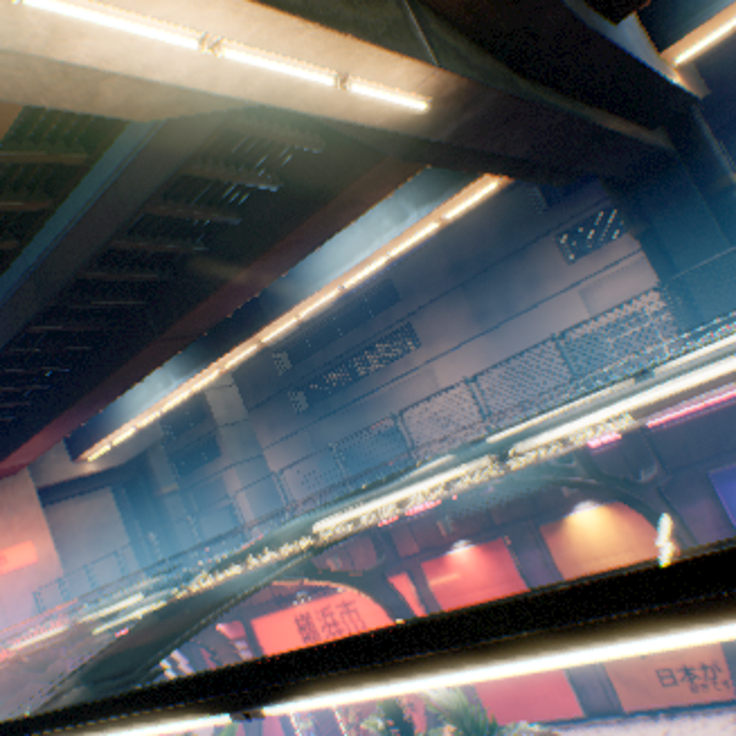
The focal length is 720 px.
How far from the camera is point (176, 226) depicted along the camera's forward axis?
1972cm

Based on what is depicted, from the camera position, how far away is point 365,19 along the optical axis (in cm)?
994

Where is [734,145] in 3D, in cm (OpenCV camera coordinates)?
(1571, -967, 3211)

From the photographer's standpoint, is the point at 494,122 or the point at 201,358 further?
the point at 201,358

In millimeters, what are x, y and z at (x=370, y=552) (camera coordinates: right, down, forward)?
(-16, 5096, 20110)

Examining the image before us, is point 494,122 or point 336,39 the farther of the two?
point 494,122

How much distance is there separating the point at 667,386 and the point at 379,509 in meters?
2.72

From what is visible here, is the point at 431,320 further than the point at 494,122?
Yes

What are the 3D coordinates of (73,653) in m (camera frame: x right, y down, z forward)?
(-12.77, 12.27, 30.40)

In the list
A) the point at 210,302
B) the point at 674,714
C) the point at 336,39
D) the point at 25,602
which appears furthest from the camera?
the point at 25,602

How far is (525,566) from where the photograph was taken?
1749 cm

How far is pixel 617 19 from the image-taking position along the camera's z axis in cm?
1565

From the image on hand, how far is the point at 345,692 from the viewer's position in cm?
251

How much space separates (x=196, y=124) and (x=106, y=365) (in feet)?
38.9

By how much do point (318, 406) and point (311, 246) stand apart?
27515 mm

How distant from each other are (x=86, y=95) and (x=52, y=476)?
30.9 meters

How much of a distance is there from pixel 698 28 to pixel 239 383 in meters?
39.2

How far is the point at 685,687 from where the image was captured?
1559cm

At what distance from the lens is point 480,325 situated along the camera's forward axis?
40.2m

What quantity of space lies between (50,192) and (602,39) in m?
12.0

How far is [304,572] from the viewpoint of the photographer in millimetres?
16273

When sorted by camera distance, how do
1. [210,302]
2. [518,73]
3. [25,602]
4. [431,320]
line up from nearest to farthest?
1. [518,73]
2. [210,302]
3. [25,602]
4. [431,320]

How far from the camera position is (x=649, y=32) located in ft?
61.1
